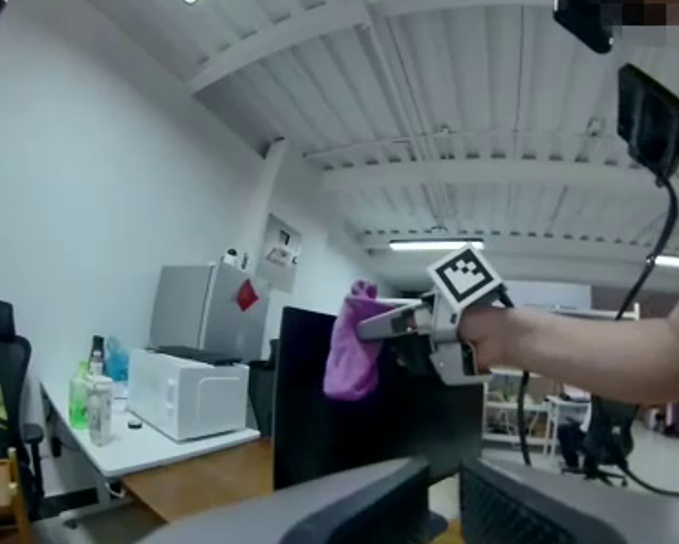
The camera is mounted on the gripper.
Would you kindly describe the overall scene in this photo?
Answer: An indoor workspace with white walls and a ribbed ceiling is shown, with a person's arm reaching in from the right and a hand-held gripper holding a soft purple item in front of a dark screen. To the left are a table with a microwave and several bottles, a grey fridge and part of a black chair. More furniture and shelving can be seen in the background on the right.
Along the viewing direction, how far away is the spot near (319,407)?
Answer: That's 0.38 metres.
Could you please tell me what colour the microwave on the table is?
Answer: White
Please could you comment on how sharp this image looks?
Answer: The image is somewhat soft and lacks fine detail, though the main objects are still recognisable.
